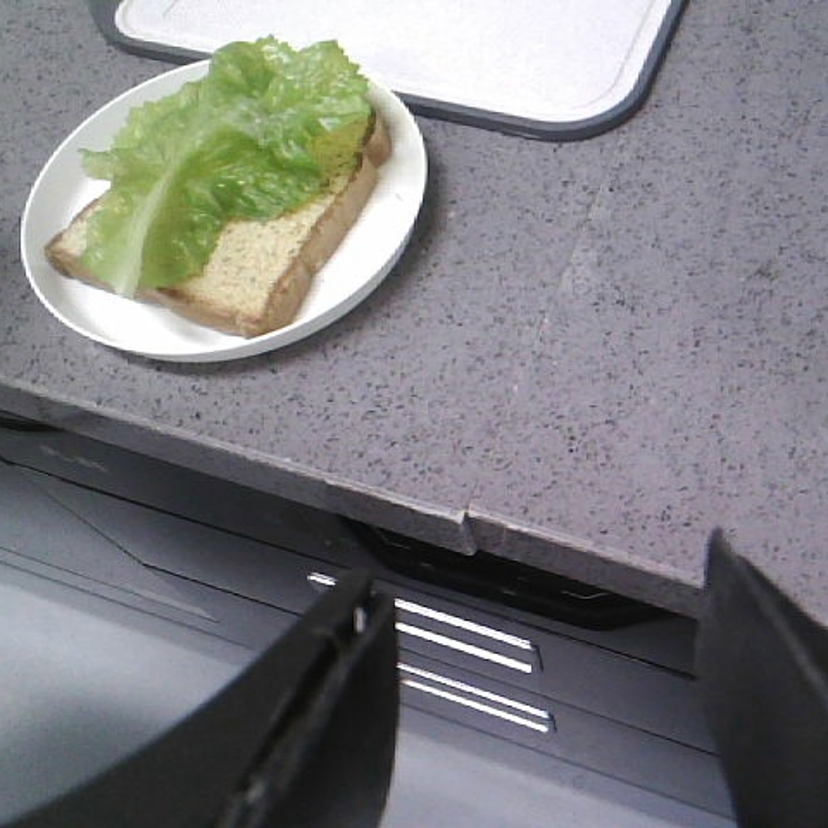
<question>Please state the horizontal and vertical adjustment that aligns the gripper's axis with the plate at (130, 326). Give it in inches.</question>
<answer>6.9 inches left, 1.2 inches down.</answer>
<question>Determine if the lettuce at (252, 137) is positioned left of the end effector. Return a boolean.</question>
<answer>True</answer>
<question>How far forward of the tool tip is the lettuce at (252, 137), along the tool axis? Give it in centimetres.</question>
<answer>Approximately 28.3 centimetres.</answer>
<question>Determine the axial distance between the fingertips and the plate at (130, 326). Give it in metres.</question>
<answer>Approximately 0.256 metres.</answer>
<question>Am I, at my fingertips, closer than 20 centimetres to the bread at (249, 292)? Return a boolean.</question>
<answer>False</answer>
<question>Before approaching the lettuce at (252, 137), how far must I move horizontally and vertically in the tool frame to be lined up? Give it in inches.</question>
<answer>4.8 inches left, 1.8 inches up.</answer>
